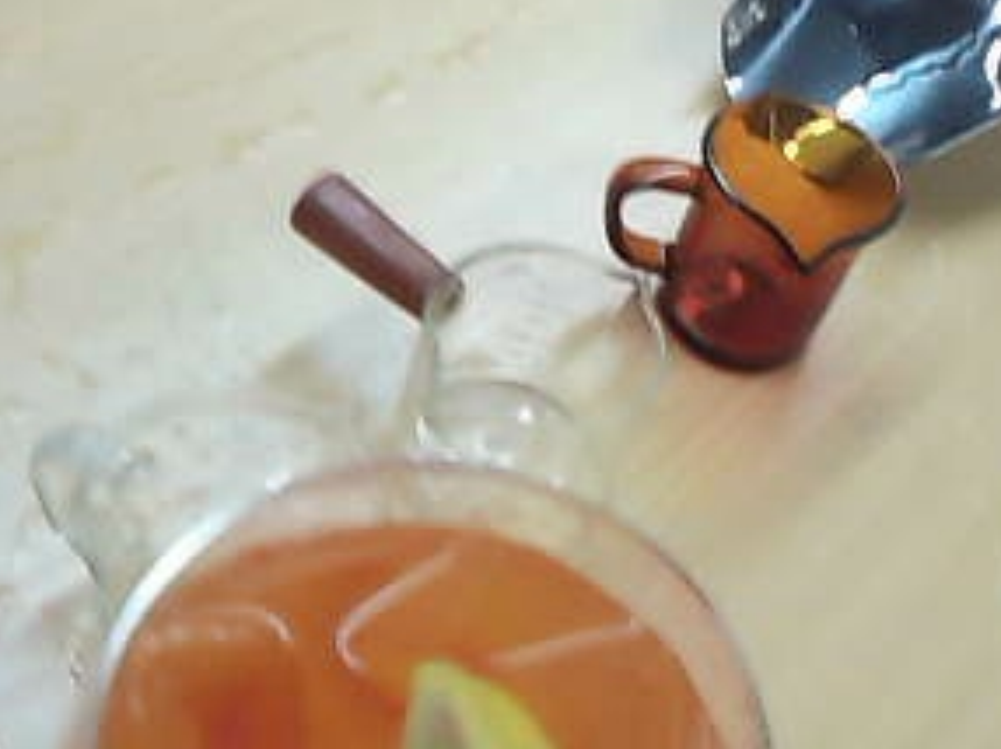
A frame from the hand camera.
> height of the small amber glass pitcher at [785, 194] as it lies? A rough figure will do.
I'd say 6 centimetres.
